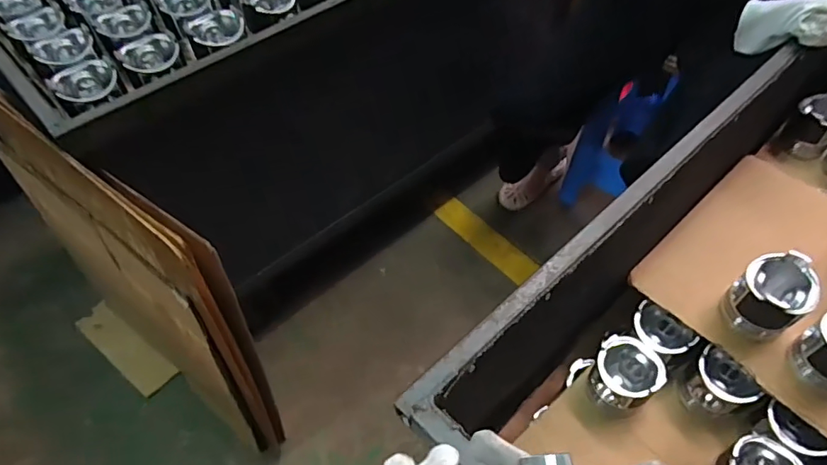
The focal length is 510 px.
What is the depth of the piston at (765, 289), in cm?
64.7
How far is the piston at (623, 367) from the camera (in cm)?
68.5
